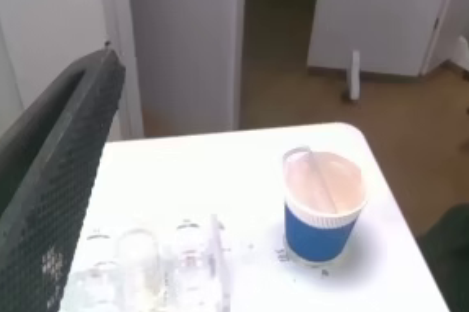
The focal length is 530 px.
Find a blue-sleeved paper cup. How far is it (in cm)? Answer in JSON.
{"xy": [321, 173], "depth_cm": 47.6}
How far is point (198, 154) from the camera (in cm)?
60.0
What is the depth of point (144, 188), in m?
0.557
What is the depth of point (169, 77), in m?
1.466
